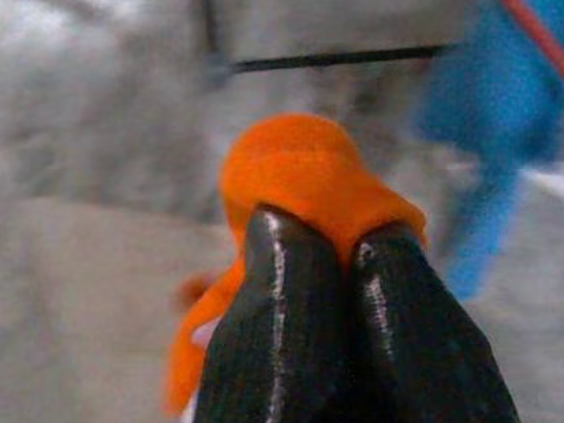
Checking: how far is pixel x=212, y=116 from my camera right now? about 95.6 centimeters
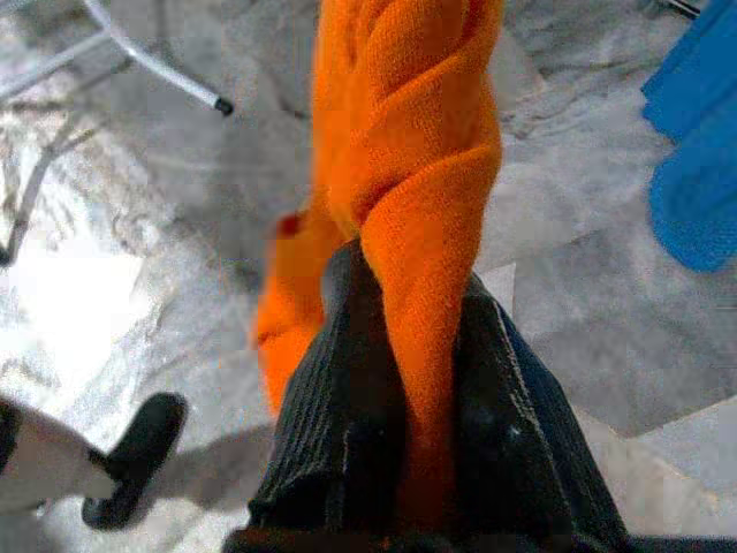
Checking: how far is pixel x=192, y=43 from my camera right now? about 104.1 centimeters
